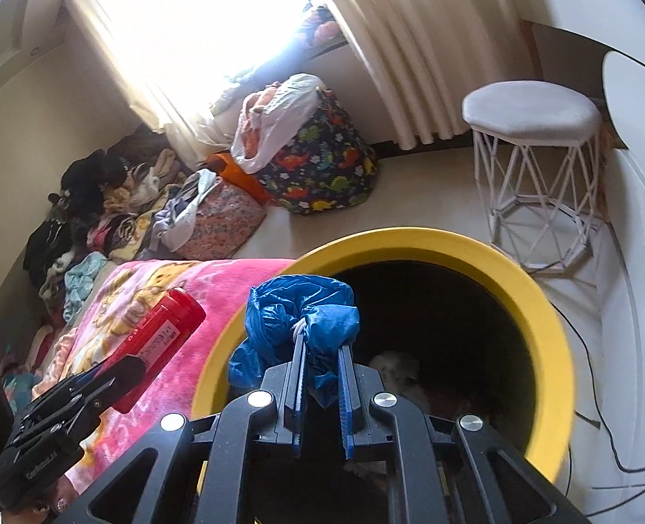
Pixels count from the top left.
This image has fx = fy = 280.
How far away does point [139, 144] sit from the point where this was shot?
About 1529 millimetres.
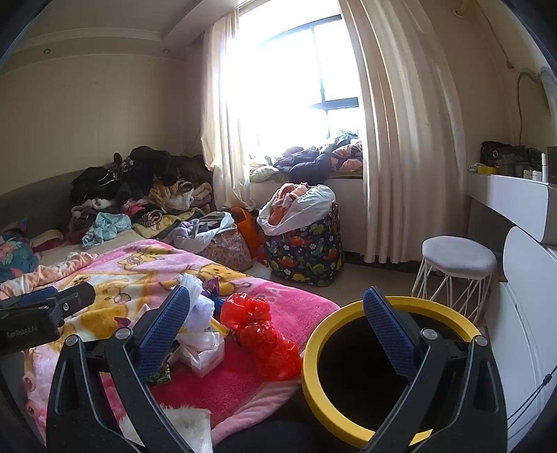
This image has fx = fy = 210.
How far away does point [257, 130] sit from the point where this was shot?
About 2418 millimetres.
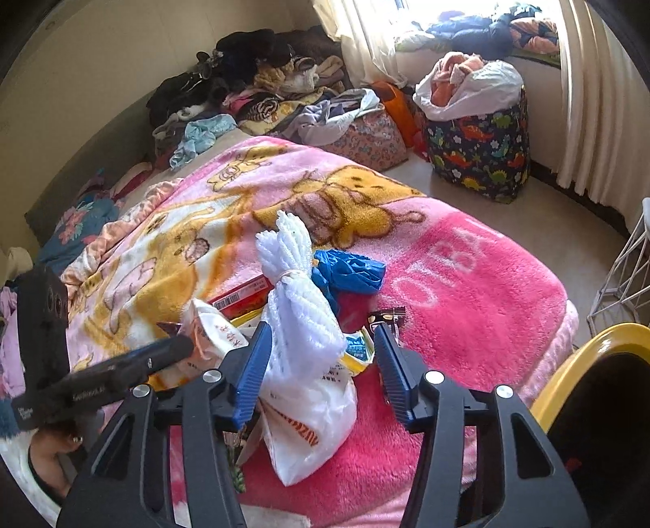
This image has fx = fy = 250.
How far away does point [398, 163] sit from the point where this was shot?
About 1300 millimetres.
